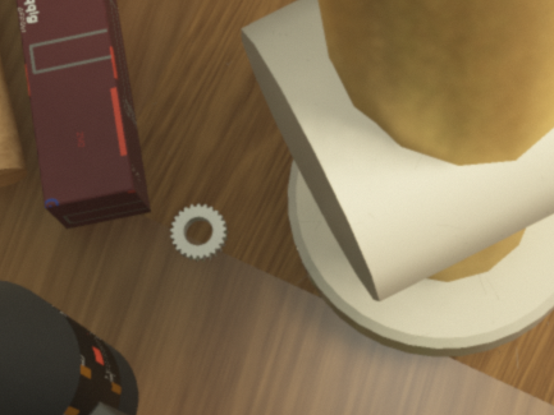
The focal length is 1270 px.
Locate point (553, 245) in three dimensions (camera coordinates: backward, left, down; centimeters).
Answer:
(-56.3, -12.2, 1.7)

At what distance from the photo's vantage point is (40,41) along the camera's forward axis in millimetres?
602

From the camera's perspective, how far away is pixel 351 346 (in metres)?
0.595

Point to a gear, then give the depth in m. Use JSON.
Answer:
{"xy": [187, 221], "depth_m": 0.610}

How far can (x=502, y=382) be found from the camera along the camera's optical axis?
0.585 metres

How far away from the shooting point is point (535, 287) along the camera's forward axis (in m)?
0.559

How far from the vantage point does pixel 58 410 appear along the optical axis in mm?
475

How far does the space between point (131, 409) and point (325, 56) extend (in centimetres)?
24.4

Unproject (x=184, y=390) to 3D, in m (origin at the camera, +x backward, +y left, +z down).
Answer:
(-0.597, 0.043, 0.086)

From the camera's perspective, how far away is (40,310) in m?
0.463

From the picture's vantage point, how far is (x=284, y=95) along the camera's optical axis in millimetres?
397

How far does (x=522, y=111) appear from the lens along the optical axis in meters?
0.364

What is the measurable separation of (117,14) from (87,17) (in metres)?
0.039
